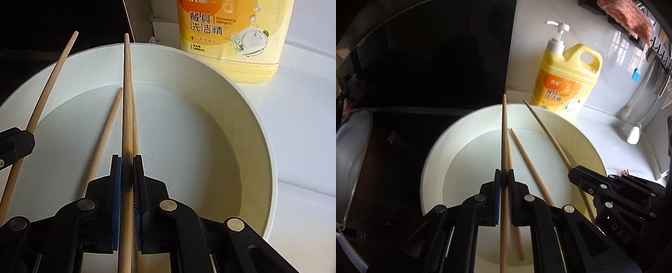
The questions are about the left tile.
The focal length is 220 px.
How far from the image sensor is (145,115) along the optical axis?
0.790ft

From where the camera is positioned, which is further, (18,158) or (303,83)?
(303,83)

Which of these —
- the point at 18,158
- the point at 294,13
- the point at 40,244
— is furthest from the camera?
the point at 294,13

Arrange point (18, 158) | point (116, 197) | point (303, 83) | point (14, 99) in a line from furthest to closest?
point (303, 83) > point (14, 99) > point (18, 158) > point (116, 197)

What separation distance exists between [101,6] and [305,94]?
313 mm

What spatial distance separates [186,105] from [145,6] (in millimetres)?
175

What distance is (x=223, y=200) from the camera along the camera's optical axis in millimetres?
191

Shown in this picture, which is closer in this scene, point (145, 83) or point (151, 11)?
point (145, 83)

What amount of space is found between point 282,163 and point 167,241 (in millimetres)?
204

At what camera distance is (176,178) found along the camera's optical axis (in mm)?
204

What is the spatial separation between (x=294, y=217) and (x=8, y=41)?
58.9 cm

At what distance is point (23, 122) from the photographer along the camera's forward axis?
22.5cm

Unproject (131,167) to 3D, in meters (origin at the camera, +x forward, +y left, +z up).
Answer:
(0.118, 0.019, -0.017)

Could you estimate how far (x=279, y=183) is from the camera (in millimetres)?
204

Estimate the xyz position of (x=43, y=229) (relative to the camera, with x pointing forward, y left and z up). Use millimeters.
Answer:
(63, 42, -35)

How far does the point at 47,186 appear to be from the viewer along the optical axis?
20.3 cm

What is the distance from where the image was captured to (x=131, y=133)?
0.443 ft

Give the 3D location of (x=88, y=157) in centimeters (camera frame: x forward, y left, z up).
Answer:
(22.0, 8.4, -2.4)

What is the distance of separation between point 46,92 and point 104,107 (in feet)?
0.358

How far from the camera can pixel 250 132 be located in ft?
0.578

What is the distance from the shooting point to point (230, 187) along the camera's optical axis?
0.196m

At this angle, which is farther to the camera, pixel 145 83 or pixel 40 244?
pixel 145 83

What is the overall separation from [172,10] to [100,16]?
0.387ft
